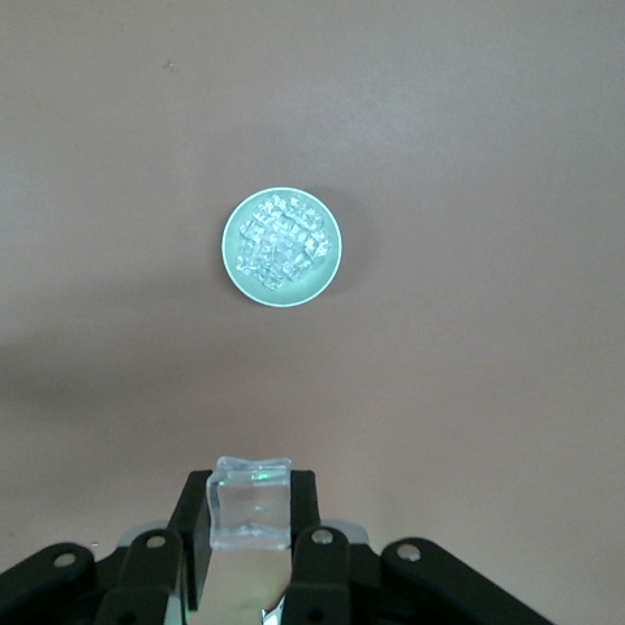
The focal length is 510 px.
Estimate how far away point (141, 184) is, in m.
0.602
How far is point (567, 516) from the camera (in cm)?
69.8
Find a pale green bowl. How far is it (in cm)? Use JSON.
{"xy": [232, 267], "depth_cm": 58.0}
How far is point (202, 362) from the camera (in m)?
0.654
